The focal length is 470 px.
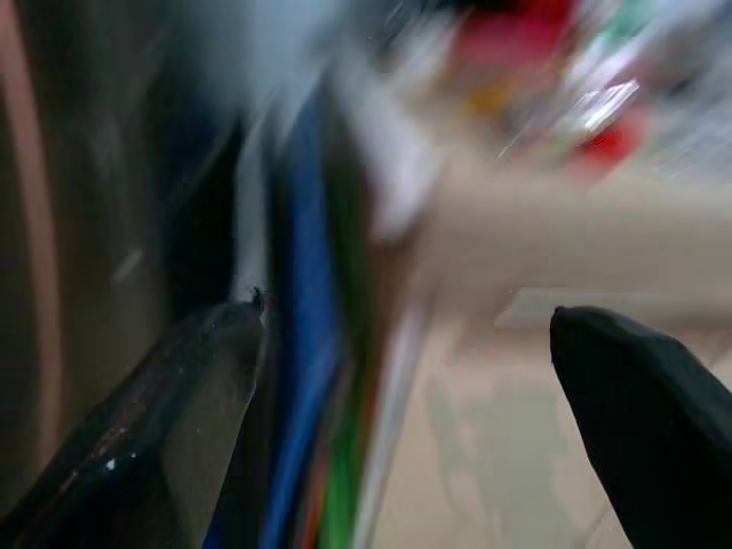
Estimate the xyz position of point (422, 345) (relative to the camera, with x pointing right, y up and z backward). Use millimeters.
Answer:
(41, -54, -343)

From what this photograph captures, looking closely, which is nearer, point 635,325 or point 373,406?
point 635,325

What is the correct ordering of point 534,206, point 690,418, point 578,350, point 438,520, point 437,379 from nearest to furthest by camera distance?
point 690,418
point 578,350
point 534,206
point 437,379
point 438,520

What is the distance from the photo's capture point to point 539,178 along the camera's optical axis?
11.07 inches

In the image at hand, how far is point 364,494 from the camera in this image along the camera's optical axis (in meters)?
0.46

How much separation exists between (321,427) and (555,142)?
22.1cm

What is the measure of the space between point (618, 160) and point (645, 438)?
272 millimetres

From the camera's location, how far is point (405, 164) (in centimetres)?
27.5

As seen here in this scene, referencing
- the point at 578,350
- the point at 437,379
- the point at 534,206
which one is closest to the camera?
the point at 578,350

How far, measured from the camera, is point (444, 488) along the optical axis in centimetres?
48.4

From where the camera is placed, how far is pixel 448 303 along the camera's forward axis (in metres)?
0.30

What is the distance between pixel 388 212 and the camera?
255 mm

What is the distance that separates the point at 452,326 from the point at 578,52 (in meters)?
0.25

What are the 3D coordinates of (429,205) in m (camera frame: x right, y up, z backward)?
(0.034, 0.038, -0.255)

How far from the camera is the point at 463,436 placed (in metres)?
0.43

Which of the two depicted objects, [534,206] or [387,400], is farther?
[387,400]

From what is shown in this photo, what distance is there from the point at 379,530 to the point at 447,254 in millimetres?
383

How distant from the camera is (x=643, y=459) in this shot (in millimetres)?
71

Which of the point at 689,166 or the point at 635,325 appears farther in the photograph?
the point at 689,166

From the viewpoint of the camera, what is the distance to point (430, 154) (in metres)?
0.29

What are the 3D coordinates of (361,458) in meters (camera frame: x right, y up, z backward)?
(-0.005, -0.168, -0.420)

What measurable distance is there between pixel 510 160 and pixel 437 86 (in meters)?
0.13
